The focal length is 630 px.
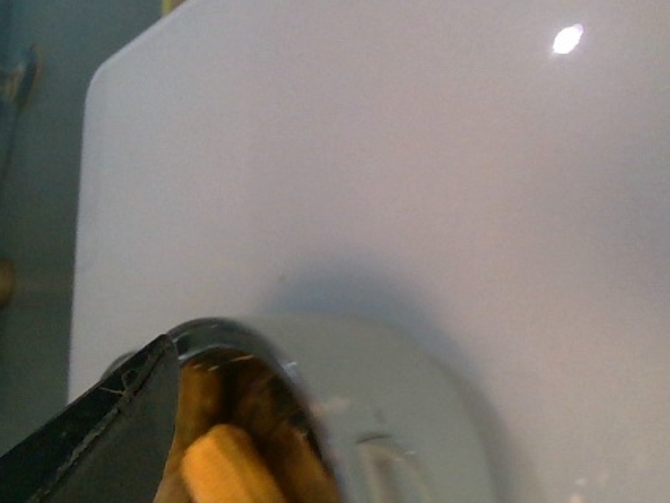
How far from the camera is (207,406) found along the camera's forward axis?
40.9 cm

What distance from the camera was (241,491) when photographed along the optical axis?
14.43 inches

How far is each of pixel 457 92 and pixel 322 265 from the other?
178 millimetres

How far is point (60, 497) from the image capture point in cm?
7.3

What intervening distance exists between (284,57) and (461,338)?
33.2cm

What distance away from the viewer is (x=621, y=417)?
1.109 feet

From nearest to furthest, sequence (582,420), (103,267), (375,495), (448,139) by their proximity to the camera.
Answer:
(375,495) < (582,420) < (448,139) < (103,267)

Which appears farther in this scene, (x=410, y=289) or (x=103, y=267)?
(x=103, y=267)

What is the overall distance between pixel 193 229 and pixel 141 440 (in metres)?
0.590

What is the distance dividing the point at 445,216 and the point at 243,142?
0.858ft

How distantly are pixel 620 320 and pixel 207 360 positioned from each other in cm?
24.5

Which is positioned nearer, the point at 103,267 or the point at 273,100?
the point at 273,100

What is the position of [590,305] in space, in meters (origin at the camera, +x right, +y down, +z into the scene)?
(0.150, 0.032, 0.360)

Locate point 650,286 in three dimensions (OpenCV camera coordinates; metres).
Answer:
(0.175, 0.020, 0.337)

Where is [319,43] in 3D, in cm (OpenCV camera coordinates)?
(-1.4, -19.0, 56.7)

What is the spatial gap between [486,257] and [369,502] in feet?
0.639

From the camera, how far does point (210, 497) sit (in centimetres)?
37.2

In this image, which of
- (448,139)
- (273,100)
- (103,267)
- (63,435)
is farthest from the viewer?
(103,267)

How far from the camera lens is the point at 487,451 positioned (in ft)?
1.284

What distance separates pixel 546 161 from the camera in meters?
0.393

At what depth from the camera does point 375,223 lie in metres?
0.490

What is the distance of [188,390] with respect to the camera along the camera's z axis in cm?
40.2
